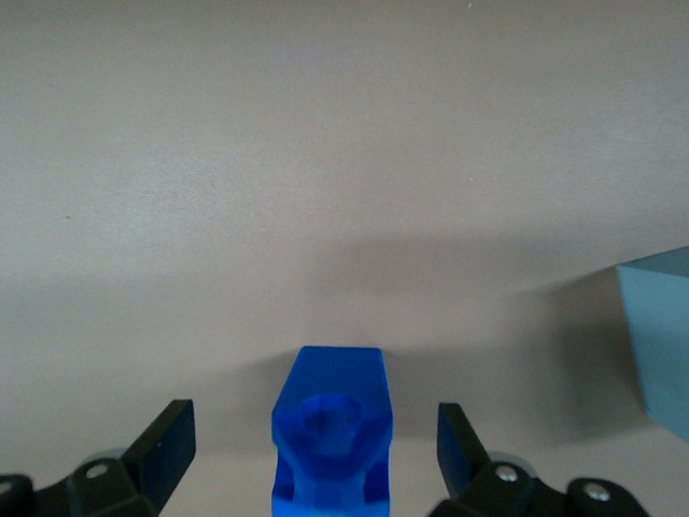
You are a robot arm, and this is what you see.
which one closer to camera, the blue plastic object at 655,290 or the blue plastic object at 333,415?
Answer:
The blue plastic object at 333,415
